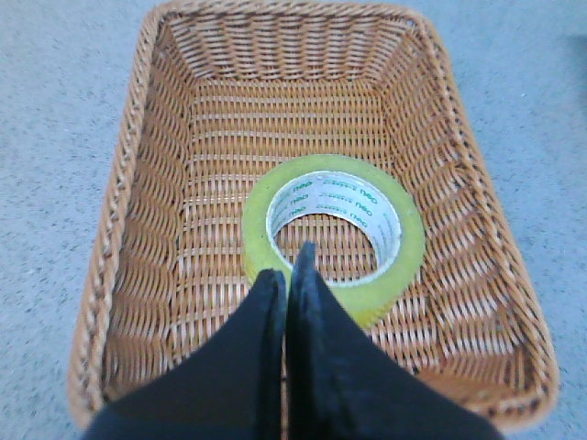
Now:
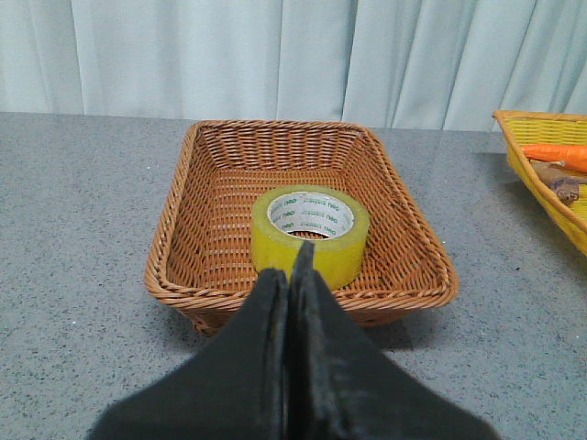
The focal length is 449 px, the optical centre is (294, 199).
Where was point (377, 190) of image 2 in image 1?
[433, 144]
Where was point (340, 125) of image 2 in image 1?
[383, 10]
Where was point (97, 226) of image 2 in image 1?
[22, 194]
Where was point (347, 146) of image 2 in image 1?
[389, 44]
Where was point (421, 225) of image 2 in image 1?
[503, 245]
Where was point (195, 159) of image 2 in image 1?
[158, 81]
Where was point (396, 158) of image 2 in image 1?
[455, 47]
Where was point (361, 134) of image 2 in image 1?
[415, 29]
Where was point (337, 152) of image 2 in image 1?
[374, 53]
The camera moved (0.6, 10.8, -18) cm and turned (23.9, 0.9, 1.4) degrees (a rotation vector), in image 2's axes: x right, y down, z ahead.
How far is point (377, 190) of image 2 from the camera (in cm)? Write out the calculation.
Same point in image 1: (433, 144)
Lens distortion: small
With the camera's turn undone = (433, 144) rotated by (-23.9, -0.9, -1.4) degrees = (431, 332)
Shift in y = 332 - 190 = 142 px
Pixels from centre = 332 - 199 = 133 px
Depth = (focal length * move down - pixels from centre * move ahead) / shift = (449 * 10.8 - 133 * (-18)) / 142 = (4849.2 - (-2394)) / 142 = 7243.2 / 142 = 51.0 cm
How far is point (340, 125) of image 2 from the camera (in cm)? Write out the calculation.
Same point in image 1: (383, 10)
Lens distortion: small
With the camera's turn undone = (383, 10) rotated by (-23.9, -0.9, -1.4) degrees = (367, 206)
Shift in y = 206 - 125 = 81 px
Pixels from centre = 206 - 199 = 7 px
Depth = (focal length * move down - pixels from centre * move ahead) / shift = (449 * 10.8 - 7 * (-18)) / 81 = (4849.2 - (-126)) / 81 = 4975.2 / 81 = 61.4 cm
